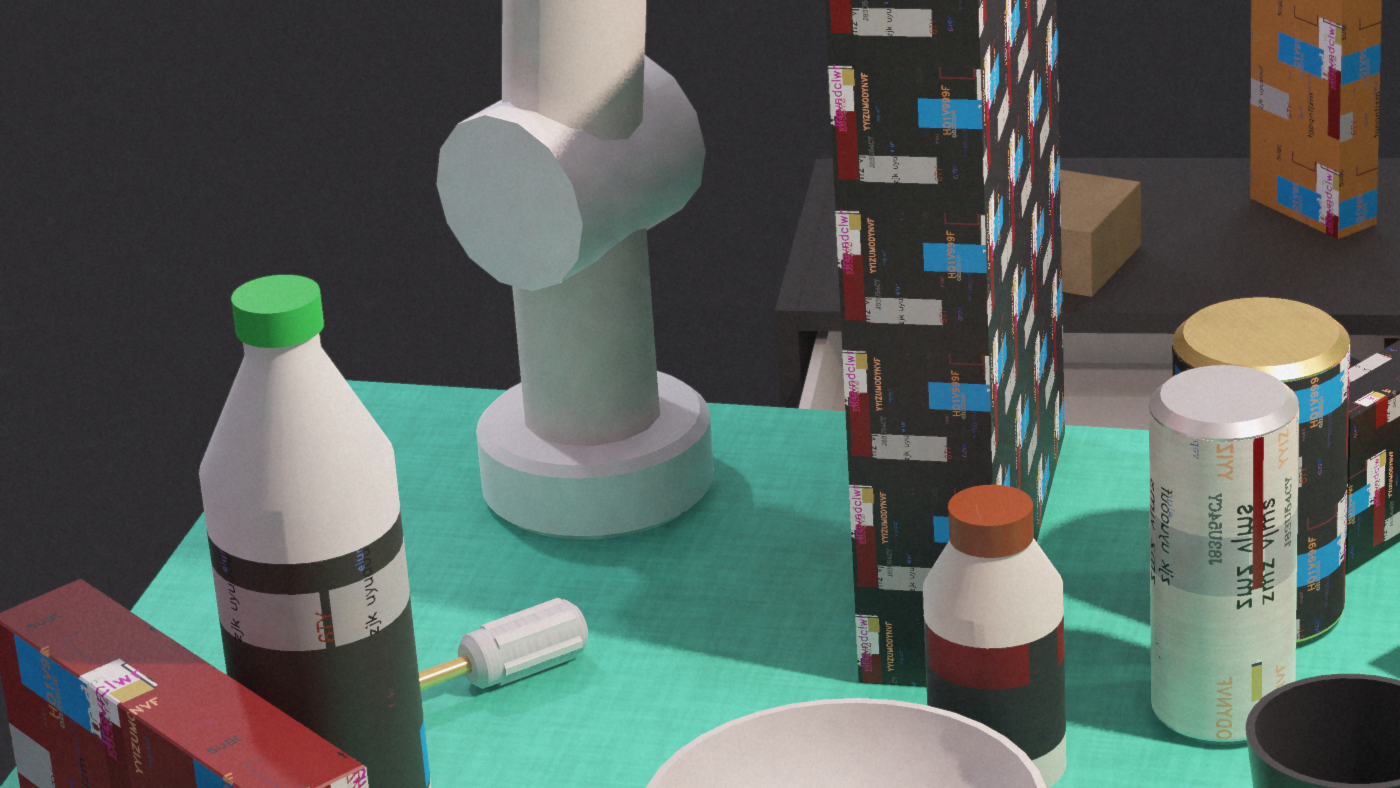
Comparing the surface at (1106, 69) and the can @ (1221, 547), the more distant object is the surface at (1106, 69).
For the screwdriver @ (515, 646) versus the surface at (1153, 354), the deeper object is the surface at (1153, 354).
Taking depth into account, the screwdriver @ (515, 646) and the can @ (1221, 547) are 0.28 m apart.
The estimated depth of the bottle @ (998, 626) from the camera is 1.33 m.
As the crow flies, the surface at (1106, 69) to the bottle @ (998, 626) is 3.02 m.
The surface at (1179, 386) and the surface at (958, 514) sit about 0.10 m from each other.
